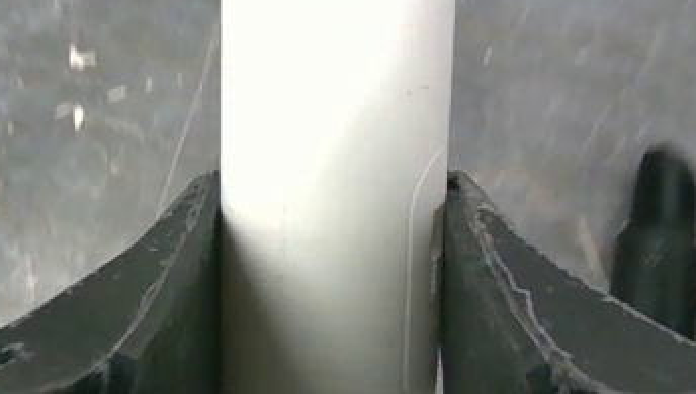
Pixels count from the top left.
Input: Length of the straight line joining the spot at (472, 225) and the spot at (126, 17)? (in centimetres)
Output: ~27 centimeters
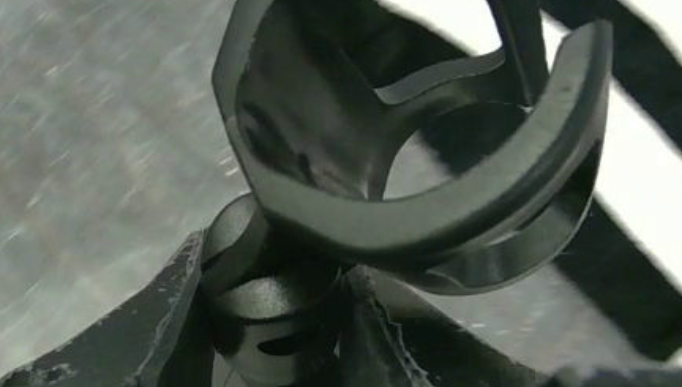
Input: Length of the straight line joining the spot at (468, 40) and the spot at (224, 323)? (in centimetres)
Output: ~29 centimeters
